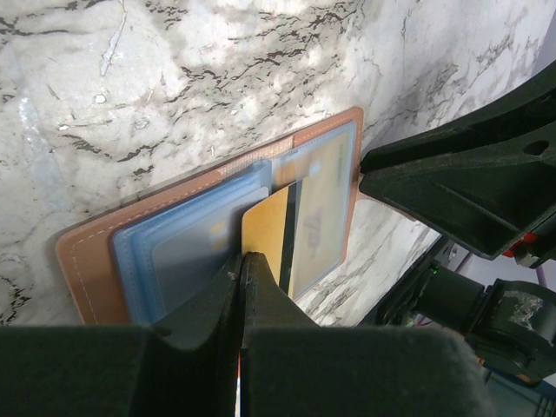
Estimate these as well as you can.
camera to the spot at (145,36) distance pls
A rough figure will do. Answer in a sentence.
Answer:
The camera is 10 cm from the spot at (145,36).
camera to the spot at (169,133) distance pls
A rough figure will do. Answer in a sentence.
Answer:
The camera is 12 cm from the spot at (169,133).
camera to the spot at (102,80) distance pls
A rough figure will do. Answer in a sentence.
Answer:
The camera is 10 cm from the spot at (102,80).
camera to the spot at (350,260) distance pls
A rough figure will do. Answer in a sentence.
Answer:
The camera is 27 cm from the spot at (350,260).
